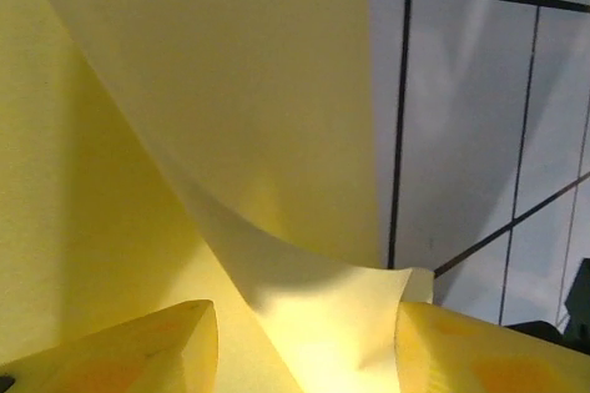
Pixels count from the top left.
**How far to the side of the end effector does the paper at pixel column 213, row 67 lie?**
0.7 inches to the left, more or less.

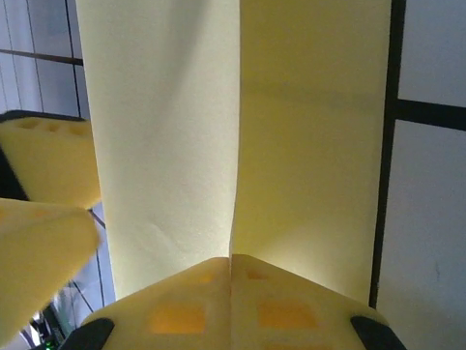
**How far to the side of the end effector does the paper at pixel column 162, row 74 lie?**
0.8 inches to the left, more or less.

